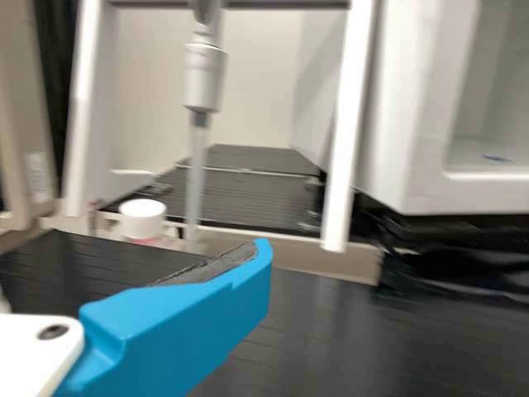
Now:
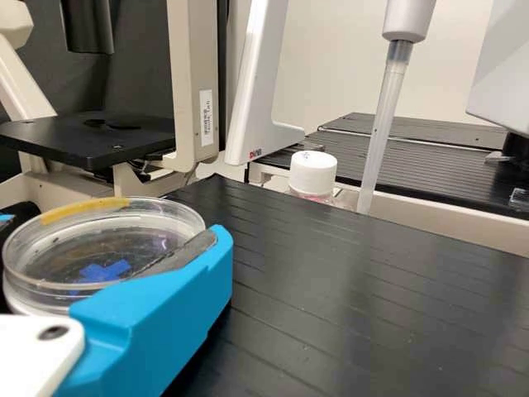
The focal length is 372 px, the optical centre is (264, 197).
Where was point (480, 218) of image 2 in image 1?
[284, 241]
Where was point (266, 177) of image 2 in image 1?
[112, 223]
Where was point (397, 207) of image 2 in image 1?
[223, 238]
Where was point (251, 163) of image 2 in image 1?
[96, 212]
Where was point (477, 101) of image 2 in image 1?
[296, 138]
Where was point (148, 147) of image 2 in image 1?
out of view
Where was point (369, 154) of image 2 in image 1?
[188, 200]
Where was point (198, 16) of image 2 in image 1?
[16, 90]
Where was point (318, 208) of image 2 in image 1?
[147, 251]
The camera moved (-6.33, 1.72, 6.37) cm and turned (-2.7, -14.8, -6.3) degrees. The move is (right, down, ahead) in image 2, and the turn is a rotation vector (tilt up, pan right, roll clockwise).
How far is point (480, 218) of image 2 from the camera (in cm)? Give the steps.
In image 1: (284, 241)
Lens distortion: small
Corrected for the turn = (284, 241) rotated by (2.7, 14.8, 6.3) degrees = (379, 232)
Disparity in x = 379 - 480 = -101 px
Pixels from centre = 379 - 264 = 115 px
Depth = (focal length · move right - pixels from centre · move ahead) / disparity = (372 · (-6.33) - 115 · 6.37) / (-101) = (-2354.76 - 732.55) / (-101) = -3087.31 / (-101) = 30.6 cm
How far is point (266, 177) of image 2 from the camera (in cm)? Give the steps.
In image 1: (112, 223)
Lens distortion: small
Corrected for the turn = (112, 223) rotated by (2.7, 14.8, 6.3) degrees = (215, 194)
Disparity in x = 215 - 266 = -51 px
Pixels from centre = 215 - 264 = -49 px
Depth = (focal length · move right - pixels from centre · move ahead) / disparity = (372 · (-6.33) - (-49) · 6.37) / (-51) = (-2354.76 - (-312.13)) / (-51) = -2042.63 / (-51) = 40.1 cm
